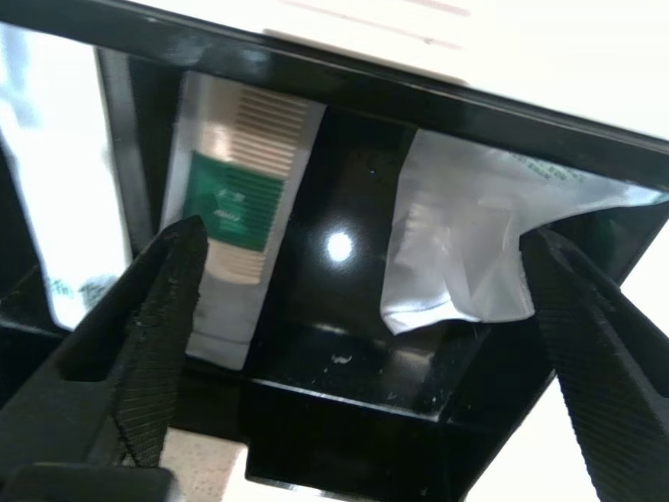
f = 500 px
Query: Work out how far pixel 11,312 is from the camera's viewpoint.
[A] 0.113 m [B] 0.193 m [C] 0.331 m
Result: [B] 0.193 m
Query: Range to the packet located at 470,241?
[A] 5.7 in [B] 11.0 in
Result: [A] 5.7 in
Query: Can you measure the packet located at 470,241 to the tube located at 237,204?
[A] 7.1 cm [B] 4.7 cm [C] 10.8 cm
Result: [A] 7.1 cm
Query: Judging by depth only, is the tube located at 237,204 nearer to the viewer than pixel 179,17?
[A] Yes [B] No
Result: [B] No
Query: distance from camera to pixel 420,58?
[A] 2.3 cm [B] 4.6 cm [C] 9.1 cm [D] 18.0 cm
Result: [C] 9.1 cm
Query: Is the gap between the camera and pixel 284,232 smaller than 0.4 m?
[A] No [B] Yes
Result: [B] Yes
